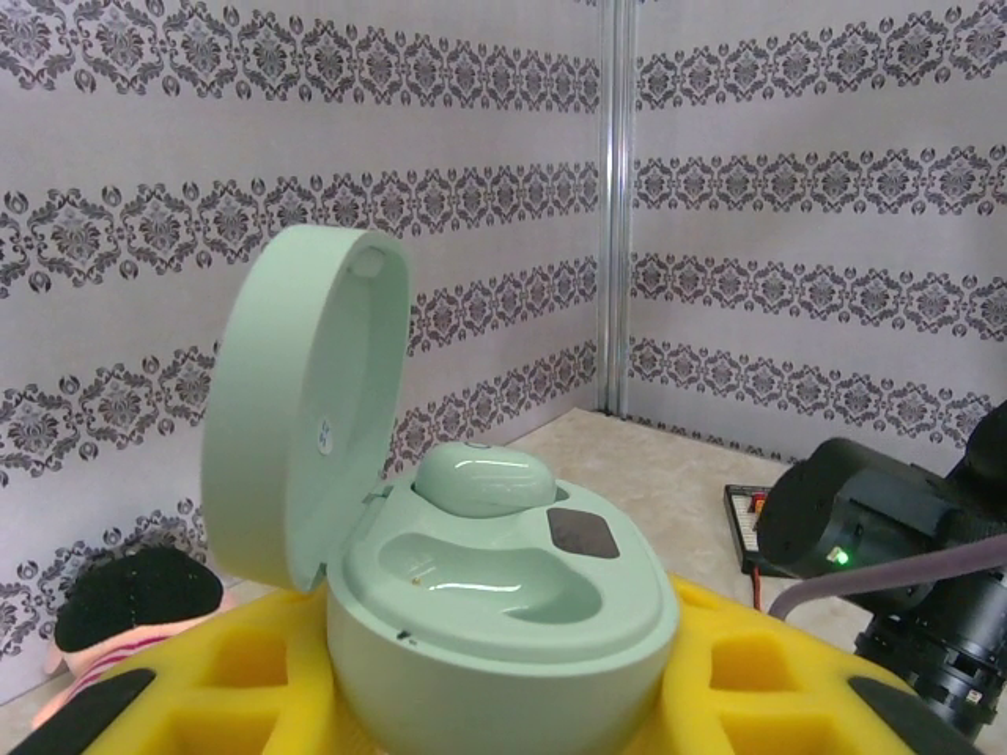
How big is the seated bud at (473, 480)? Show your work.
True size ≈ 2.1 cm
Edges: (416, 473), (556, 491)
Size in pixels = √((556 − 416)² + (491 − 473)²) = 141 px
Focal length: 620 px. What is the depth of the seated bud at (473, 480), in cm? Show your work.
Distance = focal length × true size ÷ size in pixels = 620 × 2.1 ÷ 141 = 9.2 cm
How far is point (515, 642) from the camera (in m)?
0.06
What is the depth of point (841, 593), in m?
0.27
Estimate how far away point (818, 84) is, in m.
0.72
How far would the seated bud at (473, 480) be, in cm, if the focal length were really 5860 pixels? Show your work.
Distance = focal length × true size ÷ size in pixels = 5860 × 2.1 ÷ 141 = 87.3 cm
